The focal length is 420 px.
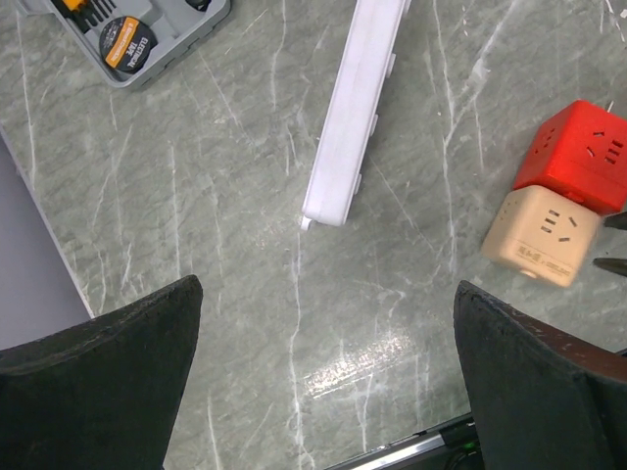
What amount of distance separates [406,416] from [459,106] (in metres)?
0.27

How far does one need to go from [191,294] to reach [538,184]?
0.835 feet

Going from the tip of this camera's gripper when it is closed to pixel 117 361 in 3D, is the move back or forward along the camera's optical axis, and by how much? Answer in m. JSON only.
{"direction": "back", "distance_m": 0.053}

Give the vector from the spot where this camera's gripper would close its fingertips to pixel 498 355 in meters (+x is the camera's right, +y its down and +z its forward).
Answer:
(0.041, 0.012, -0.047)

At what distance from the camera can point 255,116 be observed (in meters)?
0.36

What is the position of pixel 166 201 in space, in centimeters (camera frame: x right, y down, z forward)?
(-12.7, -2.9, 37.6)

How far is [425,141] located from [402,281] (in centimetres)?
11.9

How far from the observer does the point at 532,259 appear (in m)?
0.28

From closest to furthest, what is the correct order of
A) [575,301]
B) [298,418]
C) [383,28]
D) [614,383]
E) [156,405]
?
[614,383] < [156,405] < [383,28] < [575,301] < [298,418]

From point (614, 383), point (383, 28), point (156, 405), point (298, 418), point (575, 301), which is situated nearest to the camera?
point (614, 383)

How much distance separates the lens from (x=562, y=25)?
0.32m

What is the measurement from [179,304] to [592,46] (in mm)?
369

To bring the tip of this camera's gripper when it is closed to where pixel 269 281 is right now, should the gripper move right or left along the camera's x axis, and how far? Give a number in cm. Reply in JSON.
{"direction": "left", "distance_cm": 4.2}

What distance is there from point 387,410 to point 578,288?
0.634ft

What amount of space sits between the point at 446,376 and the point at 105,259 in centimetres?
31.6

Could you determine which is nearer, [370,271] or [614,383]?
[614,383]

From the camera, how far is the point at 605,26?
1.046ft

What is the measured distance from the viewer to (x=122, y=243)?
1.260 ft

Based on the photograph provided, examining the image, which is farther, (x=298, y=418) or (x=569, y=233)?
(x=298, y=418)

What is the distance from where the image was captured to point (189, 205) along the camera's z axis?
1.226 feet

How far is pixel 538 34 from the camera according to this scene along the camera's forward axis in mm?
326

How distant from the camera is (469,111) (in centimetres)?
33.8

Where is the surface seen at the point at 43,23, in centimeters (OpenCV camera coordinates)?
(-23.1, -18.1, 37.9)

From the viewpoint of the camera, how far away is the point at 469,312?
12.5 cm

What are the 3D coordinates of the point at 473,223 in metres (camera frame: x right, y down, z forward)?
(0.134, -0.009, 0.344)

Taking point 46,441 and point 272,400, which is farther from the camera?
point 272,400

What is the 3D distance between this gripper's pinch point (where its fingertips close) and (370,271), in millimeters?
214
